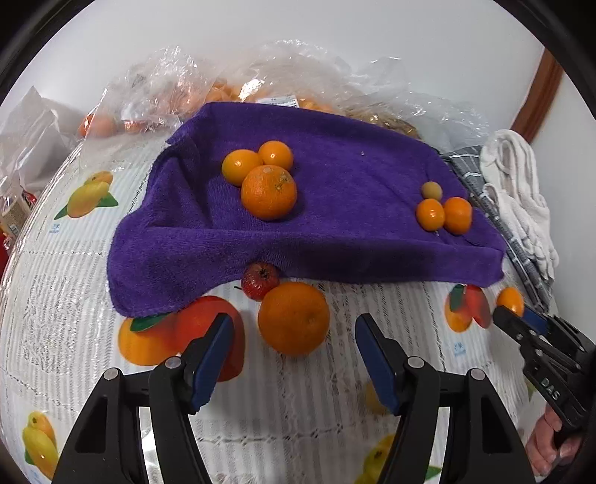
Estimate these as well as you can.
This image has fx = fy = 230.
<question>depth of the spot at pixel column 321, row 437
(A) 16.8 cm
(B) 10.0 cm</question>
<answer>B</answer>
<question>Camera-wise, the spot at pixel column 249, row 209 or the spot at pixel column 331, row 359, which is closer?
(A) the spot at pixel column 249, row 209
(B) the spot at pixel column 331, row 359</question>
<answer>B</answer>
<question>How far off is the spot at pixel column 122, row 261 from whoever took this picture?
(A) 79.6 cm
(B) 20.5 cm
(C) 10.4 cm
(D) 40.4 cm</question>
<answer>C</answer>
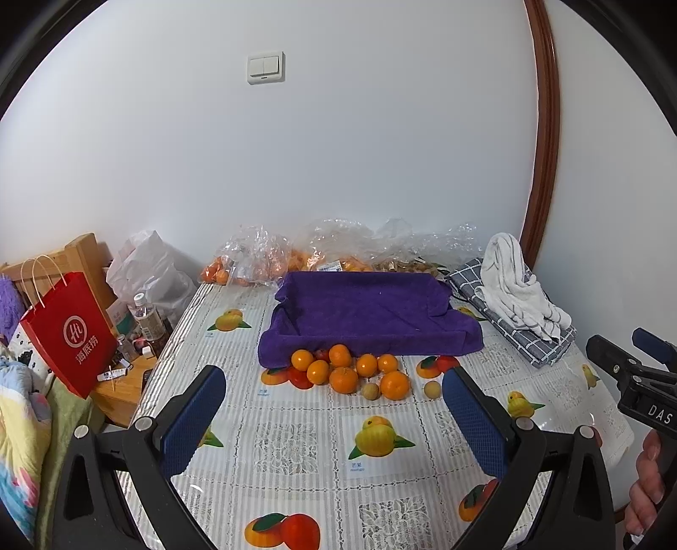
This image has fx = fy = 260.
<question>depth of the spot at pixel column 323, row 151
(A) 23.5 cm
(B) 36.2 cm
(C) 55.5 cm</question>
<answer>C</answer>
<question>Camera-wise, the spot at pixel column 428, row 466 or the spot at pixel column 309, row 354, which is closer?
(A) the spot at pixel column 428, row 466
(B) the spot at pixel column 309, row 354</question>
<answer>A</answer>
<question>How far off is the spot at pixel column 419, row 236 from whoever took this picture?
(A) 38.2 cm
(B) 59.0 cm</question>
<answer>B</answer>
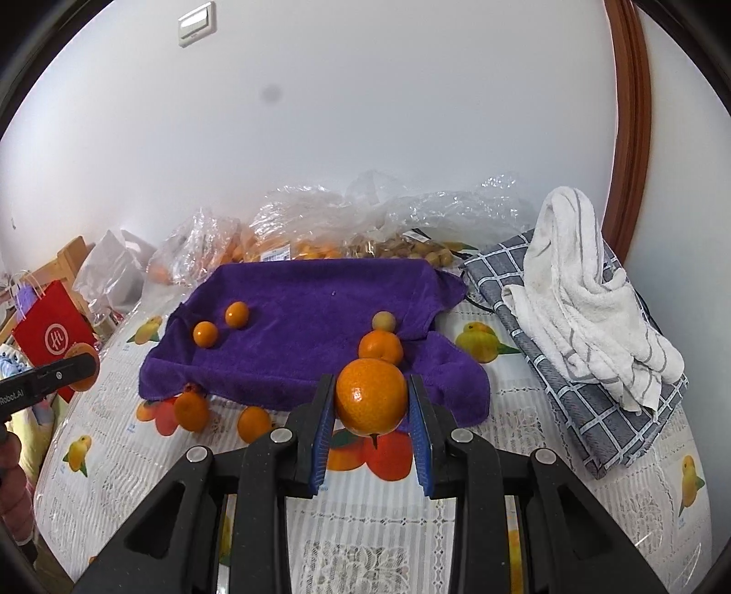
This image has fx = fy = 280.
<question>depth of the spot at pixel column 240, row 133
(A) 63.1 cm
(B) 24.8 cm
(C) 15.5 cm
(D) 39.5 cm</question>
<answer>D</answer>
<question>Camera-wise, the spot at pixel column 272, row 342 or the spot at pixel column 296, row 396, which is closer?
(A) the spot at pixel column 272, row 342
(B) the spot at pixel column 296, row 396</question>
<answer>B</answer>
<question>How far off is the spot at pixel column 420, row 546 from whoever took this picture?
(A) 29.9 cm
(B) 7.6 cm
(C) 15.1 cm</question>
<answer>C</answer>
